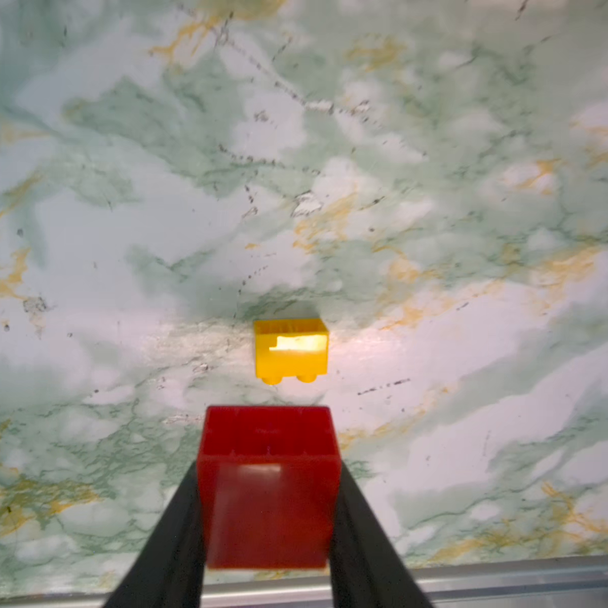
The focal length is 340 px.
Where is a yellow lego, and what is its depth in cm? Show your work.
Location: (293, 340)
Edge pixels: (255, 353), (327, 350)
Size in the image = sqrt((327 - 255)^2 + (353 - 350)^2) = 72 px
True size ≈ 3.1 cm
Depth = focal length * true size / size in the image = 340 * 3.1 / 72 = 14.6 cm
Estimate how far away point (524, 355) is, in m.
0.18
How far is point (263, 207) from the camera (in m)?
0.14
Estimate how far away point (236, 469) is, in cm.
7.4
